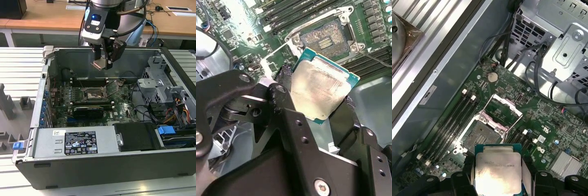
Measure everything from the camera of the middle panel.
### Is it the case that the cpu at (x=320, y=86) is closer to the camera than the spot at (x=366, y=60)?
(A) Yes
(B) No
A

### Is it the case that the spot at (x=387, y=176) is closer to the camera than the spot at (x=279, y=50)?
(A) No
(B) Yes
B

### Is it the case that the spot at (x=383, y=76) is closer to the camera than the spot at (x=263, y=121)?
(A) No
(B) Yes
A

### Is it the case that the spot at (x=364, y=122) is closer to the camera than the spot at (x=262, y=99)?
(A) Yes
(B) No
B

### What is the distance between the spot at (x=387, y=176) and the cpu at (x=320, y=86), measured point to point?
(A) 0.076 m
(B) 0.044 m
A

